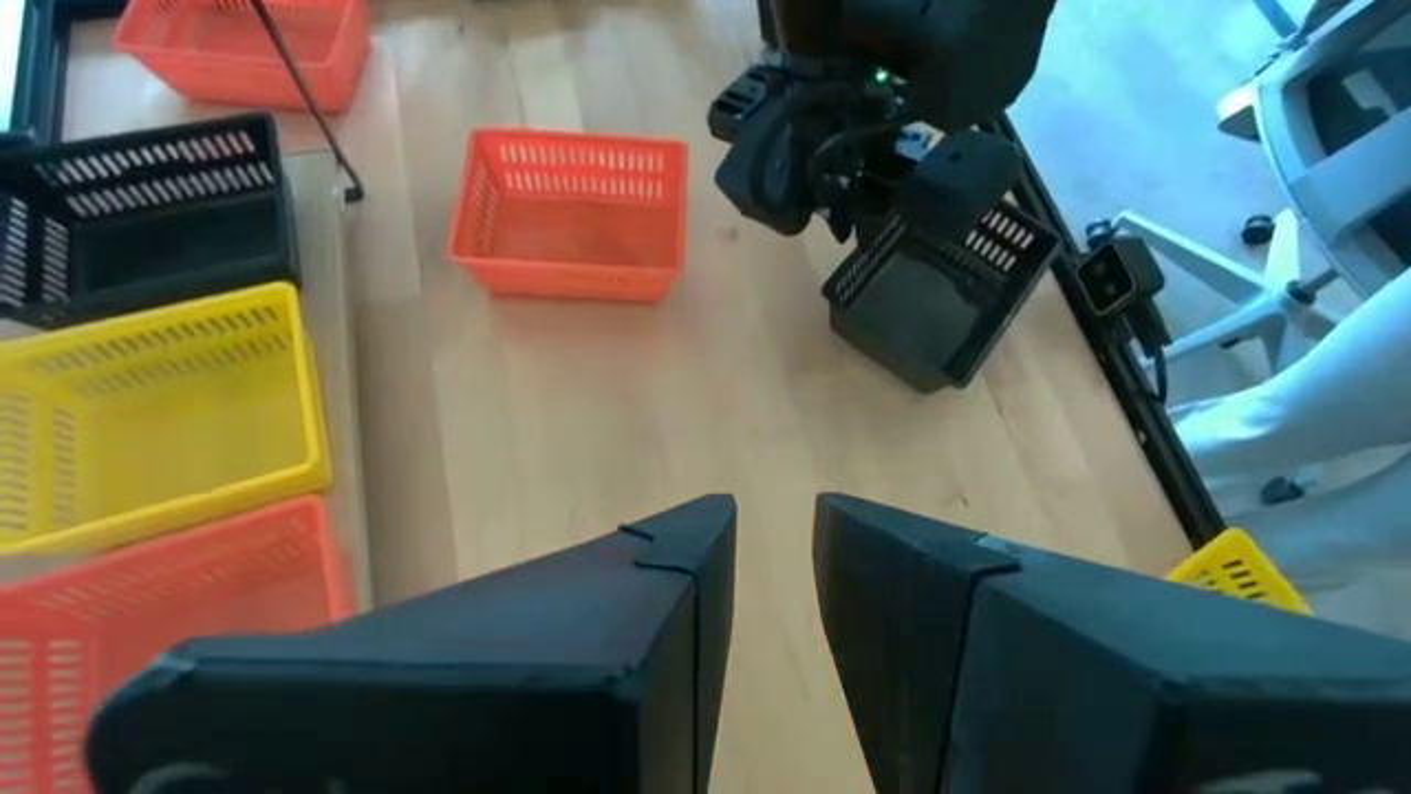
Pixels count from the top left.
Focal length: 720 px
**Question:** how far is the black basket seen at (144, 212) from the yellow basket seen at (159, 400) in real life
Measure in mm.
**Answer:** 138 mm

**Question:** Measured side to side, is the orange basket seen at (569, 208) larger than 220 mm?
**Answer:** no

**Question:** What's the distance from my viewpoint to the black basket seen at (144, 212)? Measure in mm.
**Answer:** 465 mm

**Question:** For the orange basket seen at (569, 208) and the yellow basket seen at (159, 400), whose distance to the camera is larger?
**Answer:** the orange basket

